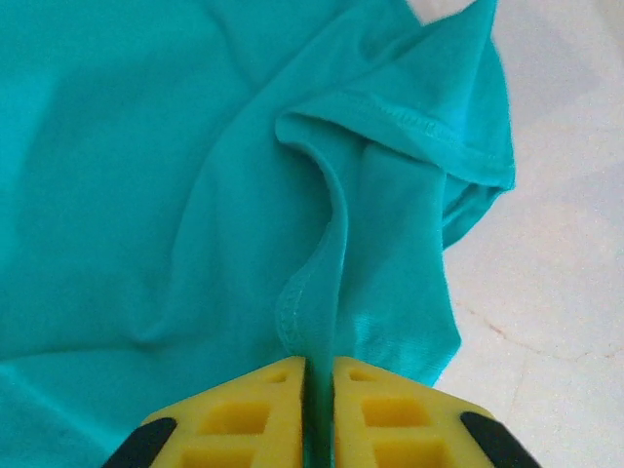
Between the point at (x=292, y=126) and the point at (x=583, y=214), the greater distance from the camera belongs to the point at (x=583, y=214).
The point at (x=487, y=96) and the point at (x=394, y=398) differ in depth, and the closer of them is the point at (x=394, y=398).
From where the picture was taken, the point at (x=345, y=19) is about 210 mm away.
The point at (x=583, y=214) and the point at (x=487, y=96) sit about 124 mm from each other.
The point at (x=459, y=307) lies at roughly 204 mm from the camera.
In camera coordinates, the point at (x=584, y=148) has a depth of 276 mm.
